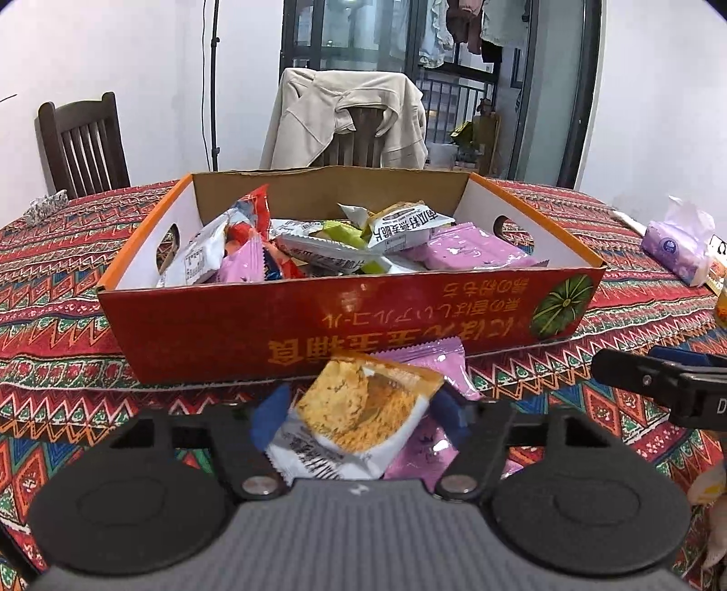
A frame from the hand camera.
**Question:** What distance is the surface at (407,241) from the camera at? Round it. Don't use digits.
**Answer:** Twenty-five centimetres

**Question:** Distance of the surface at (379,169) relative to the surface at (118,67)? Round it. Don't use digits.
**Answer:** One hundred twenty-one centimetres

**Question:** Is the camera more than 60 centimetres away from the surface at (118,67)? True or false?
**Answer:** True

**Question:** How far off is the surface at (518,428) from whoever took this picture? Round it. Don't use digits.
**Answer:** Nine centimetres

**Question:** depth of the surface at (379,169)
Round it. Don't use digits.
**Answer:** Thirty-five centimetres

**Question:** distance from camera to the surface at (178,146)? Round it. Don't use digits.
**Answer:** One hundred forty-nine centimetres

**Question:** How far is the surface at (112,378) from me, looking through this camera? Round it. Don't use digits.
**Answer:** Seventeen centimetres

